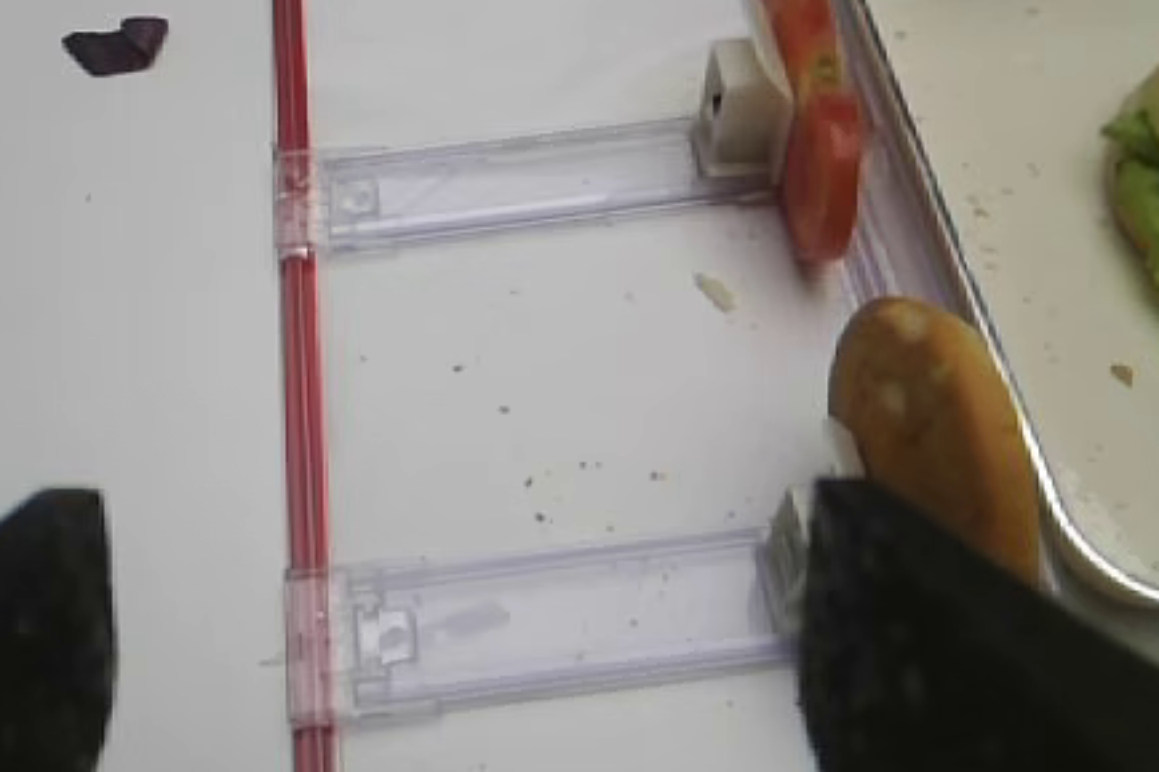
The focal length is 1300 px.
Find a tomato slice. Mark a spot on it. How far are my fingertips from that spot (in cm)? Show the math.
Where the fingertips would meet: at (460, 573), depth ≈ 12.1 cm
Tomato slice: at (823, 158), depth ≈ 34.5 cm
Ahead = object depth − fingertip depth = 34.5 − 12.1 = 22.4 cm
Right of the fingertips ≈ 9.8 cm
Down from the fingertips ≈ -5.8 cm
Straight-line distance = √(ahead² + right² + down²) = √(22.4² + 9.8² + (-5.8)²) = 25.1 cm
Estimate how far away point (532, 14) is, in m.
0.449
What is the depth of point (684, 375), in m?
0.368
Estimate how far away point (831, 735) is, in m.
0.112
